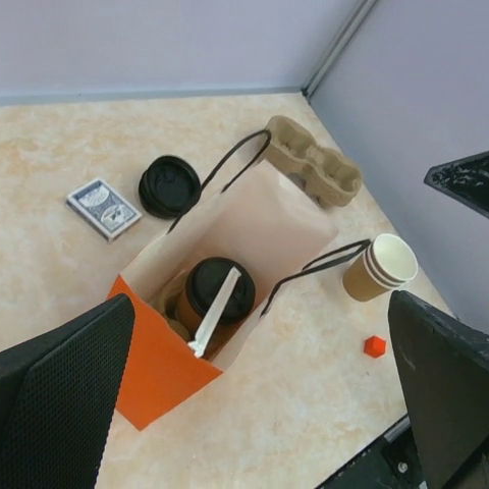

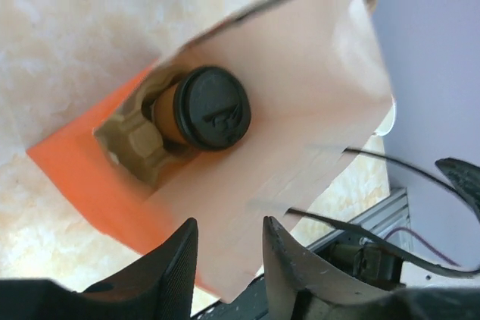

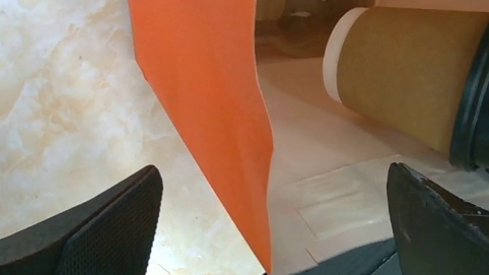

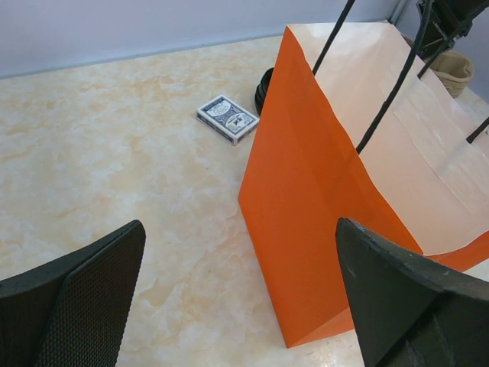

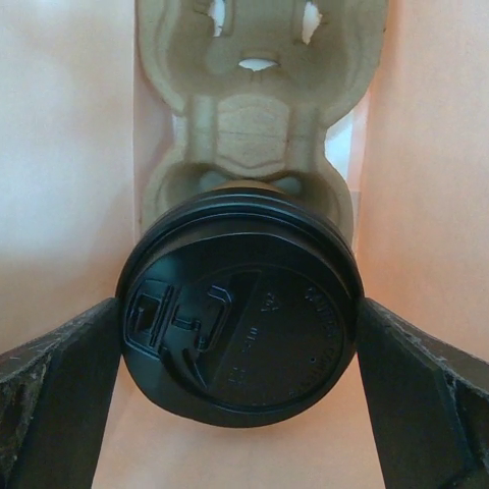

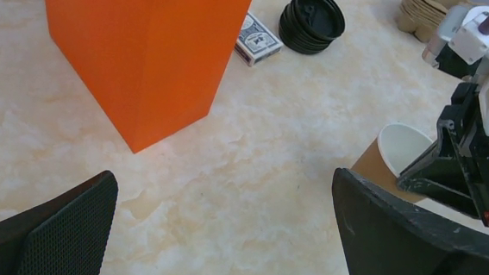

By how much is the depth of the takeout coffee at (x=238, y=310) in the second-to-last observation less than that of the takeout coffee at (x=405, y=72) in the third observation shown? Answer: 9.0 cm
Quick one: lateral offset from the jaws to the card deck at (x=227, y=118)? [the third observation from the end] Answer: Left: 2.1 cm
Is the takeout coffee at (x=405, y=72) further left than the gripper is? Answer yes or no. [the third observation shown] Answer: No
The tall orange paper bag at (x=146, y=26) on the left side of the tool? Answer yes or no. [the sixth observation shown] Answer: Yes
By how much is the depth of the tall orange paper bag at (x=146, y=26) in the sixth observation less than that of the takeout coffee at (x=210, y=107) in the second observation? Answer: 5.4 cm
